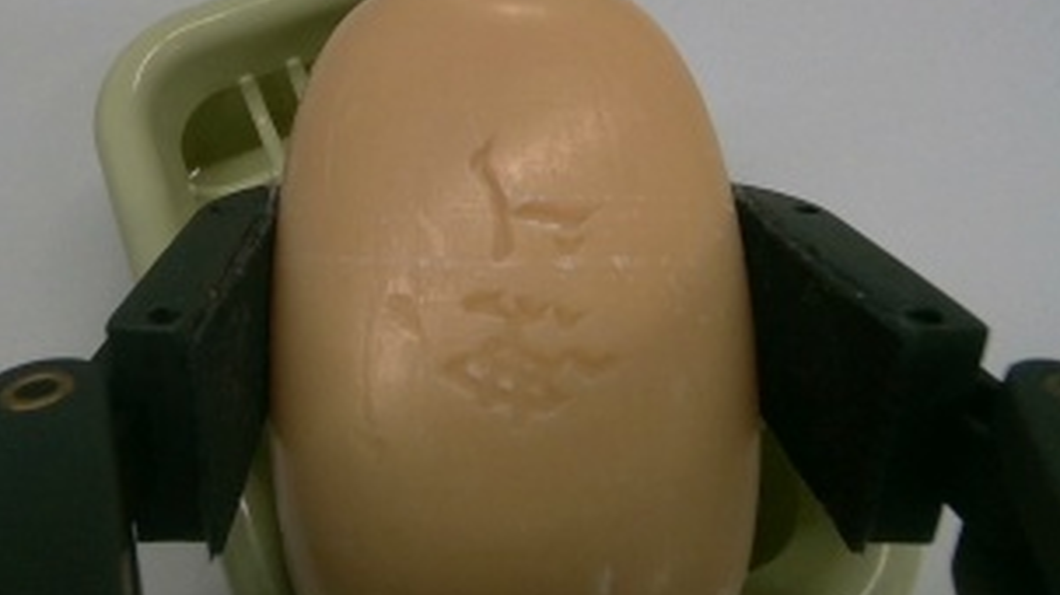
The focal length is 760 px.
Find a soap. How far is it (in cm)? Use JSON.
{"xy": [512, 439], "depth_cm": 7.3}
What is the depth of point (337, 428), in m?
0.07
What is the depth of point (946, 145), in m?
0.15
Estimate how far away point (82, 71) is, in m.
0.16
